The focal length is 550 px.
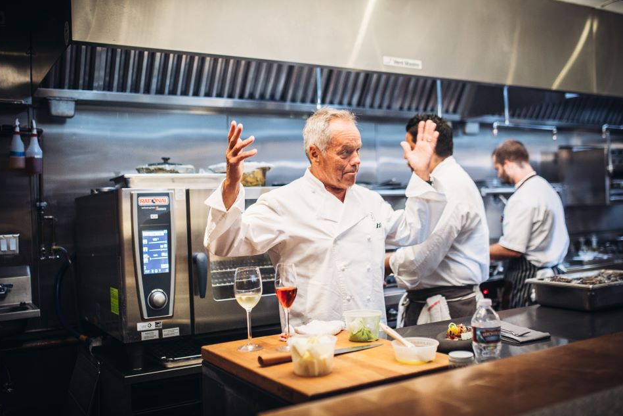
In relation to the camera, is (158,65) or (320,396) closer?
(320,396)

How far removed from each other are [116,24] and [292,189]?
1055 mm

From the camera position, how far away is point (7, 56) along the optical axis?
3.52 metres

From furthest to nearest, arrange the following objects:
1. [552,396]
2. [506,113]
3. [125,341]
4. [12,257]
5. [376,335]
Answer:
[506,113] > [12,257] > [125,341] > [376,335] > [552,396]

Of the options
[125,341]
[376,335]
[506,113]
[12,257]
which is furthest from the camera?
[506,113]

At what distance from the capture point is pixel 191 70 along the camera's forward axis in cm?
386

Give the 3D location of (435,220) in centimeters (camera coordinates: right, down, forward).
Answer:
(60, 6, 267)

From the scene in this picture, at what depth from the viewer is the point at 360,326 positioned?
5.89 ft

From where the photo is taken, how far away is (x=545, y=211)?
3993mm

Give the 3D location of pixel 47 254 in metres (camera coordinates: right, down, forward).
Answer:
(-1.67, 0.29, 3.50)

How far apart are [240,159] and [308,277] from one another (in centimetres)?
75

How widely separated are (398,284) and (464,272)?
0.36 metres

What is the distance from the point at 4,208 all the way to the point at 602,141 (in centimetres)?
652

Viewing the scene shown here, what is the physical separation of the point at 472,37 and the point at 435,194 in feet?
4.21

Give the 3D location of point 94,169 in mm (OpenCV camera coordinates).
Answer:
(-1445, -257, 3668)

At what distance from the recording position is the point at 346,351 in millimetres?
1672

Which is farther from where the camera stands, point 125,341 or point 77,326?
point 77,326

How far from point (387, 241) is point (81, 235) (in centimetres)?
189

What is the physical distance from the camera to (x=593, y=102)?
21.3ft

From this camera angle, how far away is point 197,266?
278 cm

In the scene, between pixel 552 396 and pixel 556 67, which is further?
pixel 556 67

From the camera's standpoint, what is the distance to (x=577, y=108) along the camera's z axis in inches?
254

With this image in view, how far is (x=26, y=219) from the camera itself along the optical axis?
3.48m
